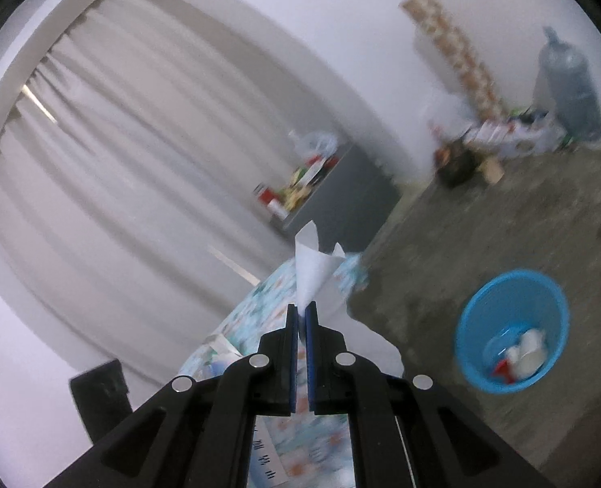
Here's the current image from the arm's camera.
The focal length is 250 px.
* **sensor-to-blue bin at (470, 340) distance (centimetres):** 40.8
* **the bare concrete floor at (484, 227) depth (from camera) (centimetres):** 72.1
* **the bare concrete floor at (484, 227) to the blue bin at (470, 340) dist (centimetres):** 51.2
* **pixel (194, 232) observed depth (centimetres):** 116.6
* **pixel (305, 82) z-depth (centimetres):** 111.7
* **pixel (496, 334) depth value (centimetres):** 44.9
